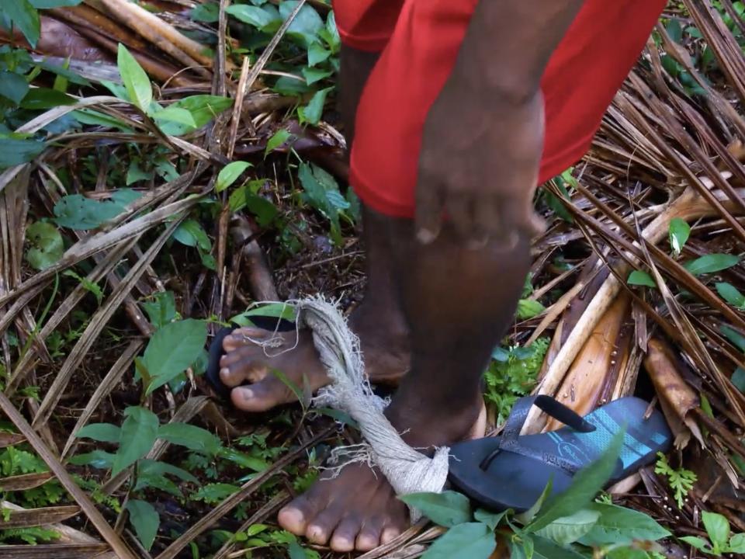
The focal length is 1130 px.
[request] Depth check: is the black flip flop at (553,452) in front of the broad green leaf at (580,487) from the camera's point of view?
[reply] no
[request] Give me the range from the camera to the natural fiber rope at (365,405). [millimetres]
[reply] roughly 1291 mm
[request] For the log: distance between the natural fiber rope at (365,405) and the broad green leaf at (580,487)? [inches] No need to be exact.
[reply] roughly 13 in
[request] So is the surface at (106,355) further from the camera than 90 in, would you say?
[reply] no
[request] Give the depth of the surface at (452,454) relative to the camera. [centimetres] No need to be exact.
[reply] roughly 127 cm
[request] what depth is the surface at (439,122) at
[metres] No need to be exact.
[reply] roughly 0.98 m
